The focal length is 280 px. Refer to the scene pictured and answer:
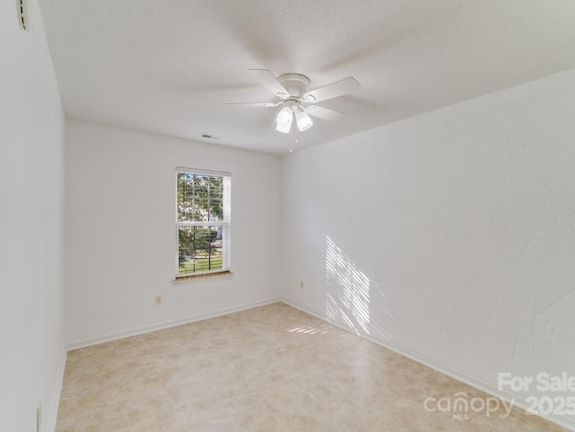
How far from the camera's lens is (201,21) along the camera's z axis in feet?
4.77

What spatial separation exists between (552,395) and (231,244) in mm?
3555

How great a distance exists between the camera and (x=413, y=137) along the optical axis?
290cm

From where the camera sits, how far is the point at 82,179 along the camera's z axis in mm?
2991

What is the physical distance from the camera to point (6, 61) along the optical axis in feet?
2.90

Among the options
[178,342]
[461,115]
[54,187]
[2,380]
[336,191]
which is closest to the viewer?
[2,380]

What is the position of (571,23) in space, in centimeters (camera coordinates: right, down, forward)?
(151, -102, 153)

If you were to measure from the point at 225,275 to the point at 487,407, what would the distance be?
3139 mm

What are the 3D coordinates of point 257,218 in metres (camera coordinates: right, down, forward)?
(-0.49, 0.03, 4.43)

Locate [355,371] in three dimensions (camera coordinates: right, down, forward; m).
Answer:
(0.62, 1.44, 2.59)

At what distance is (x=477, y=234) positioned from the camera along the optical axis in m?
2.44

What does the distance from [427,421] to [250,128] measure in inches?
121

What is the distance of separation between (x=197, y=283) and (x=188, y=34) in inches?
121

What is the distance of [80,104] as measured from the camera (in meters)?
2.51

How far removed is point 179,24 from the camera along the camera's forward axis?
148 centimetres

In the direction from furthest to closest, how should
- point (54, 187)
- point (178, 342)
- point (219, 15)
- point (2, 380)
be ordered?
point (178, 342) → point (54, 187) → point (219, 15) → point (2, 380)

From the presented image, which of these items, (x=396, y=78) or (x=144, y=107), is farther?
(x=144, y=107)

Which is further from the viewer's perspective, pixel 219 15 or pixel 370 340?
pixel 370 340

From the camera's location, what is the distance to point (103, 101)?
2448 millimetres

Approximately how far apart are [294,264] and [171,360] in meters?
2.23

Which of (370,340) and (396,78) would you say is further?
(370,340)

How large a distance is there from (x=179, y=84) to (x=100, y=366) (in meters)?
2.64

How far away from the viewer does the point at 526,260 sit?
220 centimetres
